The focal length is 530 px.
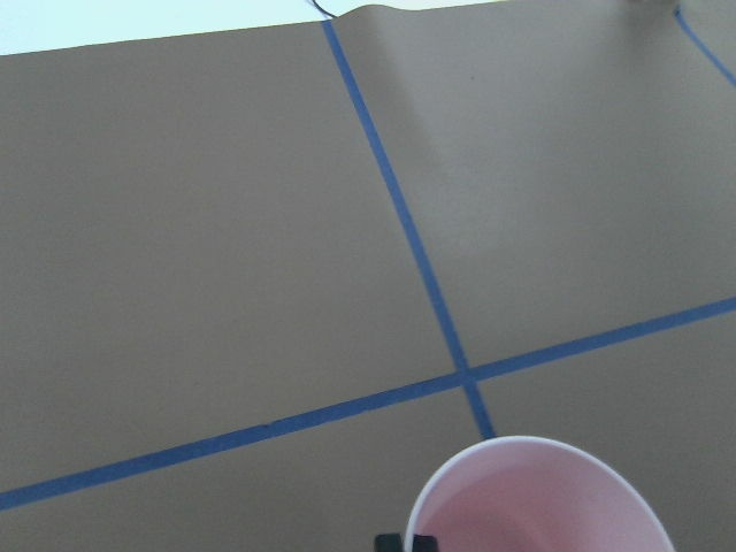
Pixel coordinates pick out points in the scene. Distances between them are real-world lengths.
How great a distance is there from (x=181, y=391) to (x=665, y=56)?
61.5 centimetres

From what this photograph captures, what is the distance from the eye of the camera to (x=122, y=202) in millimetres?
444

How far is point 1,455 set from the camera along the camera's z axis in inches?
12.98

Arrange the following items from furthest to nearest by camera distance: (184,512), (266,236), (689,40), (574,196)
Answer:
1. (689,40)
2. (574,196)
3. (266,236)
4. (184,512)

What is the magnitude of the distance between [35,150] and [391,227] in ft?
1.026

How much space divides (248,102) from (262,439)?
331 millimetres

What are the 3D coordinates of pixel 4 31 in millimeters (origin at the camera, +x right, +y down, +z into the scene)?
(-453, -308, 659)

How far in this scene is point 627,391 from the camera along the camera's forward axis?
0.441 metres

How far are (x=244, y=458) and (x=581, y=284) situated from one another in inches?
12.54

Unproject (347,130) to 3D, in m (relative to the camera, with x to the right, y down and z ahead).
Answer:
(-0.021, -0.150, 0.538)

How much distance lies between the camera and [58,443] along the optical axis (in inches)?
13.40

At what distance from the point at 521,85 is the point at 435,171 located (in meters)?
0.154

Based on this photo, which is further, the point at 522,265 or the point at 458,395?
the point at 522,265

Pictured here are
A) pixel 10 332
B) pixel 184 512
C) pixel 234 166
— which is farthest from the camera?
pixel 234 166

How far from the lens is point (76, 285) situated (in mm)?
398

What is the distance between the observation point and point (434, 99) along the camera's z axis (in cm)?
55.7

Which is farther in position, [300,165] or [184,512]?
[300,165]

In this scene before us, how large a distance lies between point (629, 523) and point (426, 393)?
23.8cm

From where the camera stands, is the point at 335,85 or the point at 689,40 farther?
the point at 689,40

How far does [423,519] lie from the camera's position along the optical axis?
0.586ft

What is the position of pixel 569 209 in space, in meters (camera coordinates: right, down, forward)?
(0.194, -0.067, 0.515)

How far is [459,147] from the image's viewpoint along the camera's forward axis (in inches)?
20.96

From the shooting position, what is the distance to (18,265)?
0.397m
